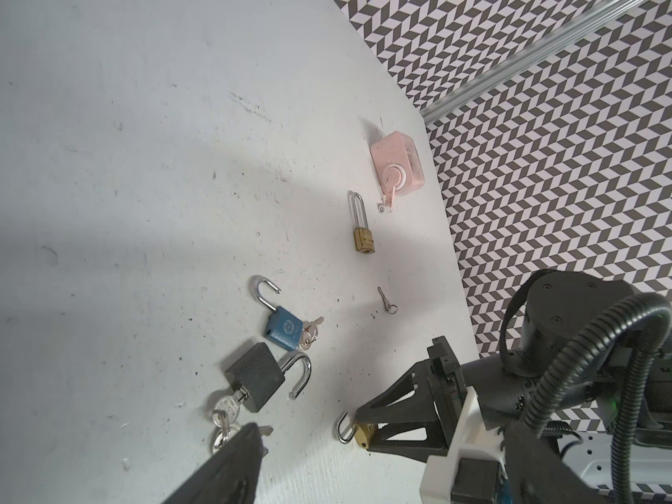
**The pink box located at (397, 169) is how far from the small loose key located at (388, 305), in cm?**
Roughly 19cm.

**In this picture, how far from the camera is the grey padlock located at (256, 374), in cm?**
Roughly 19cm.

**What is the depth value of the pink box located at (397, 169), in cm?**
Roughly 42cm.

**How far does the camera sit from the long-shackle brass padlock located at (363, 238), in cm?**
Roughly 34cm.

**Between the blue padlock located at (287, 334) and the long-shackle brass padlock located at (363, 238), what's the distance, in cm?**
Roughly 16cm.

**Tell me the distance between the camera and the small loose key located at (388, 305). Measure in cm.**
Roughly 36cm.

